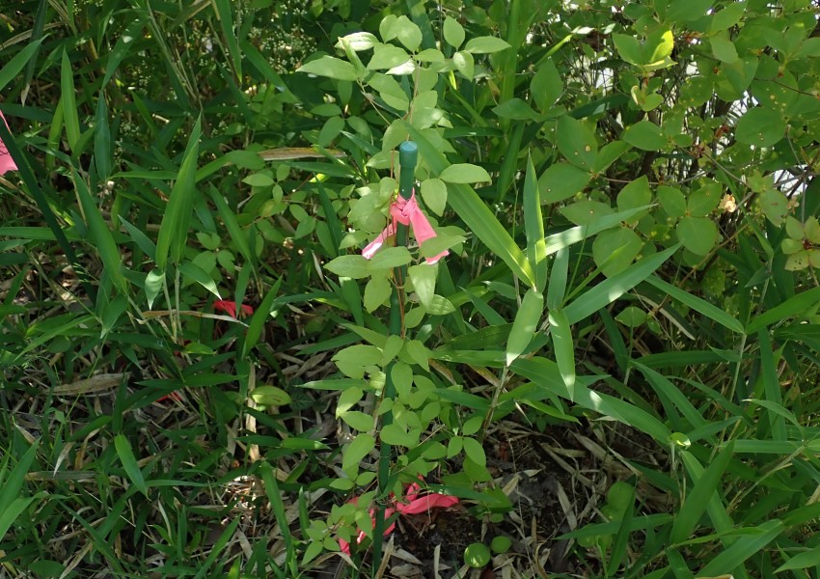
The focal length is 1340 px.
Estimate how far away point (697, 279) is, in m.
2.445
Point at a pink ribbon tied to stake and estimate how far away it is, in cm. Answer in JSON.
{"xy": [405, 218], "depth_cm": 170.2}
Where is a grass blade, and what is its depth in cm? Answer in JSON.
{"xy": [476, 213], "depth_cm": 178.1}
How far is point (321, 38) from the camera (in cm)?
254.4
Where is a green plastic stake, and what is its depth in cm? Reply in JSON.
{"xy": [394, 329], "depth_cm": 189.6}
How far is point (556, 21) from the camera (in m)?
2.402
